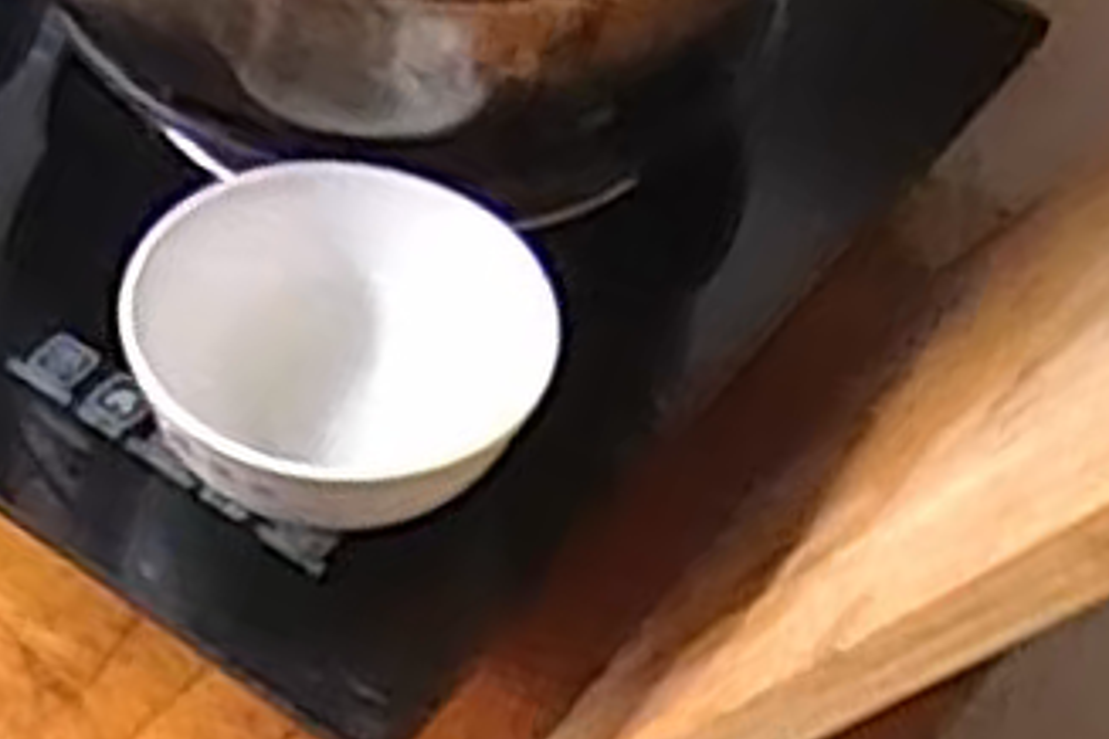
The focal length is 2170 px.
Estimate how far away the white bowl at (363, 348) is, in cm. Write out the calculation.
Edges: (119, 348), (562, 348)
Physical size ≈ 12.1 cm
Size in the image = 562 - 119 = 443 px
Depth = focal length · physical size / size in the image = 2170 · 12.1 / 443 = 59.3 cm
